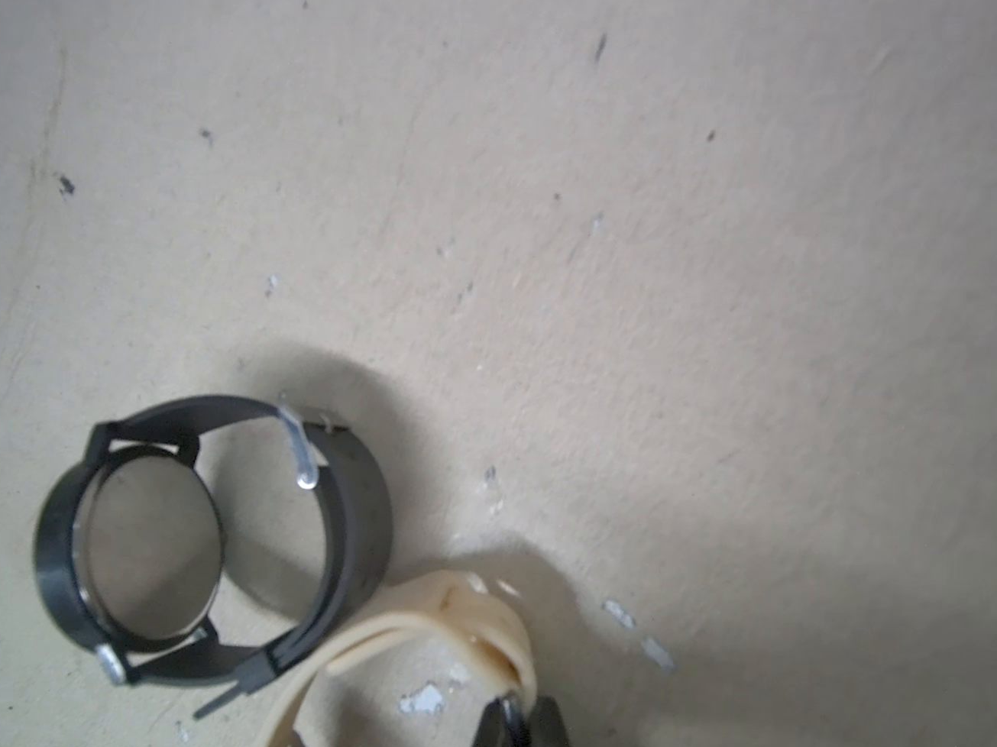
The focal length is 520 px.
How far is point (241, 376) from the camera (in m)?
0.130
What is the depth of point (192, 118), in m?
0.134
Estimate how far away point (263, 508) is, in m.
0.127
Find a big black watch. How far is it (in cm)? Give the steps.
Pixel: (131, 538)
Endpoints: (104, 422), (315, 645)
Apparent size = √((315 - 104)² + (645 - 422)²) = 307 px
Physical size ≈ 6.2 cm
Depth = focal length · physical size / apparent size = 520 · 6.2 / 307 = 10.5 cm
